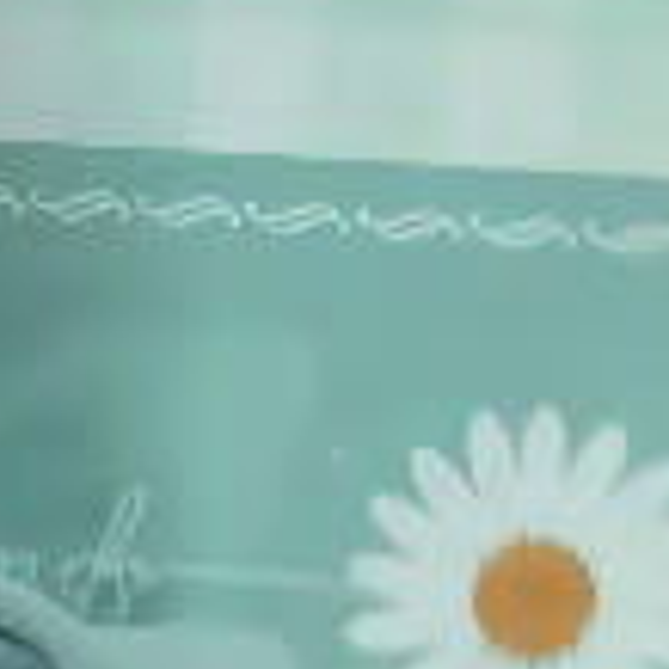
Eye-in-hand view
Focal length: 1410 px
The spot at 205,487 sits 0.471 m from the camera.
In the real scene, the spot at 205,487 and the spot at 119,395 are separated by 0.042 m, point to point.
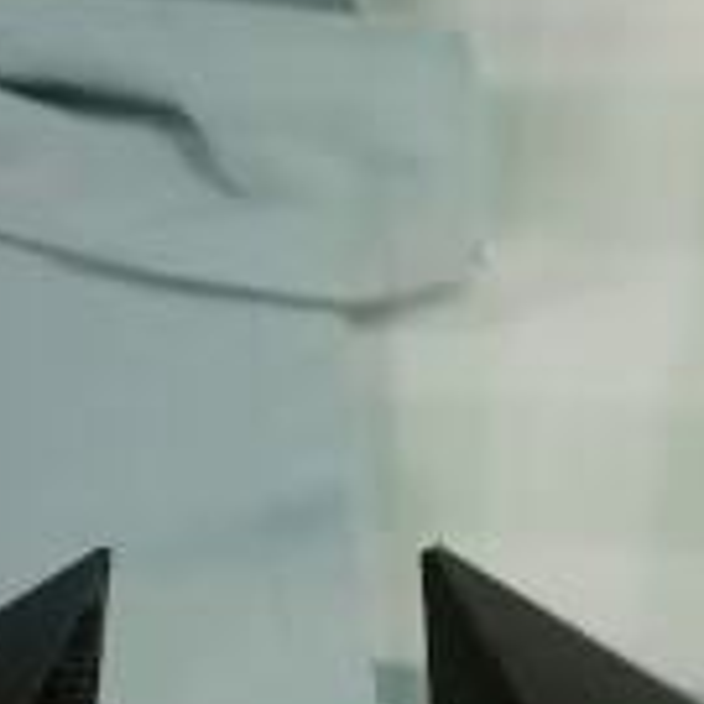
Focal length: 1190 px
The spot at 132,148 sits 0.292 m from the camera.
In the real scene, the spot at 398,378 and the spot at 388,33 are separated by 0.085 m, point to point.
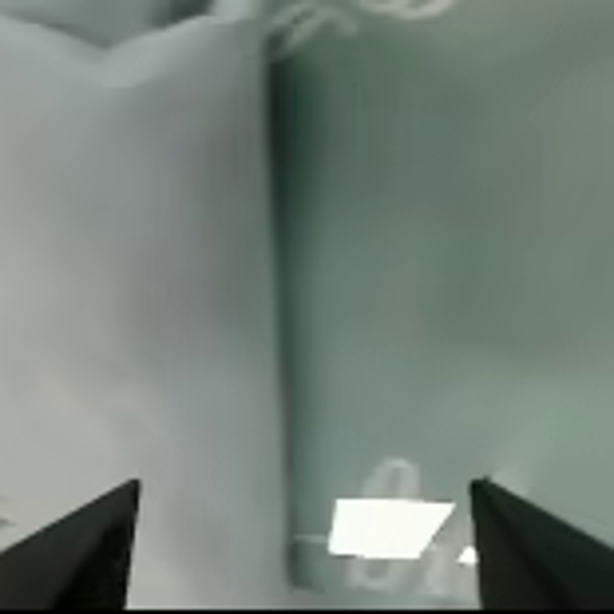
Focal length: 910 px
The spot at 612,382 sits 0.168 m from the camera.
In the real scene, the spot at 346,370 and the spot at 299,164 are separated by 0.047 m, point to point.
